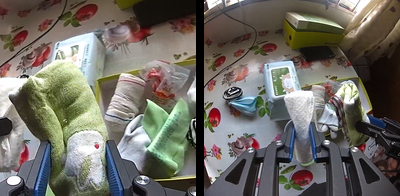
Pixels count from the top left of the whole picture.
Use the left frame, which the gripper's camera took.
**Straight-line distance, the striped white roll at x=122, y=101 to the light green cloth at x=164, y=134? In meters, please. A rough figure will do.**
Approx. 0.07m.

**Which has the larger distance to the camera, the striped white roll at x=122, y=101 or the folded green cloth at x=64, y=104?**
The striped white roll.

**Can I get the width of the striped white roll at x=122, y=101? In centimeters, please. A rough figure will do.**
Approx. 4cm.

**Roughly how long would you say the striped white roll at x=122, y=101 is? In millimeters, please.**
Approx. 80mm.

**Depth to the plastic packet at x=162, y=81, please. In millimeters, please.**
Approx. 225mm.

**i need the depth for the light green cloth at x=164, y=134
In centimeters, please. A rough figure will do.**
Approx. 19cm.

